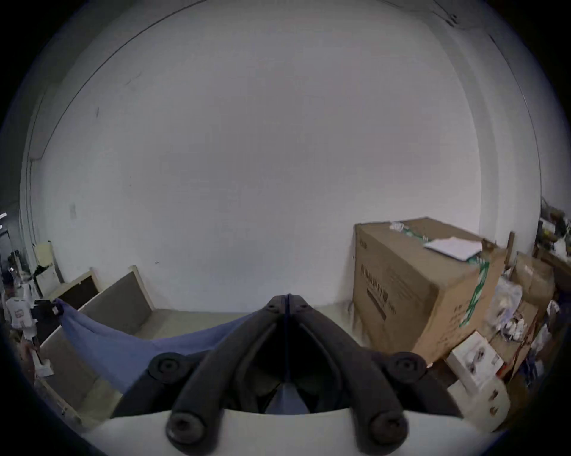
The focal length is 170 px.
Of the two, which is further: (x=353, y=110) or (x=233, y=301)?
(x=233, y=301)

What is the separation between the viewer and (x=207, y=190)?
0.804 m

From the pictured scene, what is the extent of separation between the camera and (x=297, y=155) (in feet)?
2.514

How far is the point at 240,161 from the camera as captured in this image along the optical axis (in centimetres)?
77.1

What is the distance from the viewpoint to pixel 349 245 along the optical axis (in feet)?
2.906

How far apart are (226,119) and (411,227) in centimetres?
109.9

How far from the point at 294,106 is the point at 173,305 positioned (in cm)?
150.9

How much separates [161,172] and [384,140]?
1.263 meters

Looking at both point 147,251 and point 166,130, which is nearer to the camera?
point 166,130

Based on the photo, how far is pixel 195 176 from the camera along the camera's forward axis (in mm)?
785

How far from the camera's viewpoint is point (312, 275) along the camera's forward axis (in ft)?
3.046

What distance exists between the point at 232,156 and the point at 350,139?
0.598 m

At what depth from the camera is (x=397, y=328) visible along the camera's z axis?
44.8cm

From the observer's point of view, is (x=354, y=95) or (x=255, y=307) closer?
(x=354, y=95)

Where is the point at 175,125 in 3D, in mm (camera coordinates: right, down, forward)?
(-623, -580, 704)

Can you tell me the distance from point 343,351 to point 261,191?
0.804 m

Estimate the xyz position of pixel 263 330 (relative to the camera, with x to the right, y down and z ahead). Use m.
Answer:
(-0.010, 0.049, 0.071)

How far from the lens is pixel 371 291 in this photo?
704mm

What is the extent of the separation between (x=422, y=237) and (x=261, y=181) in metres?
0.790

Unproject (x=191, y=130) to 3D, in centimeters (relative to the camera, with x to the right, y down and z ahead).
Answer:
(-50.6, -52.6, 71.9)

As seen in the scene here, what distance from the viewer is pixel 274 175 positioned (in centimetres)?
79.1
